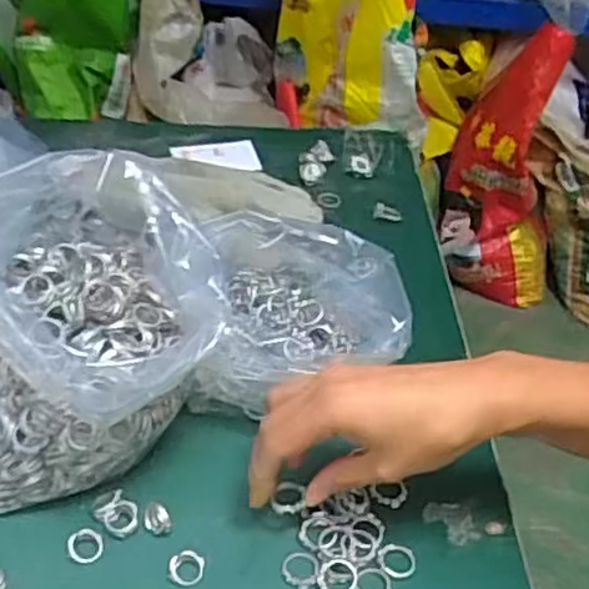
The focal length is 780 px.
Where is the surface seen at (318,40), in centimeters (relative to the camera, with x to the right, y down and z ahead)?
(5.1, -49.4, 165.6)

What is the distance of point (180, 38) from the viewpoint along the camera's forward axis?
1.524m

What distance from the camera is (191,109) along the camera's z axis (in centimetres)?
157.0

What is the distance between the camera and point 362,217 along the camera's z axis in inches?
26.68

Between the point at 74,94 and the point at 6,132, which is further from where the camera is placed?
the point at 74,94

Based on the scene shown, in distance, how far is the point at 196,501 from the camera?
436 mm

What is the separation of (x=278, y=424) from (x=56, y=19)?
1.365 meters

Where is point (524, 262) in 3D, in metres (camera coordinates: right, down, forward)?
(0.542, -0.067, 1.853)

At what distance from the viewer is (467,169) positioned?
5.679 feet

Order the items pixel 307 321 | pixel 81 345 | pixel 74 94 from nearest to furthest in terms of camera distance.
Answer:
pixel 81 345 → pixel 307 321 → pixel 74 94

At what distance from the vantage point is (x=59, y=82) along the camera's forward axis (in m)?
1.587

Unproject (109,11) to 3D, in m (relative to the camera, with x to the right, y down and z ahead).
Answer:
(-0.342, -0.513, 1.564)

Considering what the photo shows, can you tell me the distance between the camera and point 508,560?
1.358ft

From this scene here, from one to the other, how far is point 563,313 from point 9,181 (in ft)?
5.112

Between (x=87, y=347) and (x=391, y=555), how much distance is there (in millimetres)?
196

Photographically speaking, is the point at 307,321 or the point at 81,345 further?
the point at 307,321

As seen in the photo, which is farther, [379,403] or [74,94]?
[74,94]

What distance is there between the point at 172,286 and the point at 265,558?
164 mm

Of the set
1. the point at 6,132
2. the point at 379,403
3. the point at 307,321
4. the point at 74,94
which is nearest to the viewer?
the point at 379,403

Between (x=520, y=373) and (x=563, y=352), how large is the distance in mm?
1621

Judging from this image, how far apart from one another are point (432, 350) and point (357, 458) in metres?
0.370

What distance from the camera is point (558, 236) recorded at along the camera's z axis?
184.2 centimetres

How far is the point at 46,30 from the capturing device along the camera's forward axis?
5.157 feet
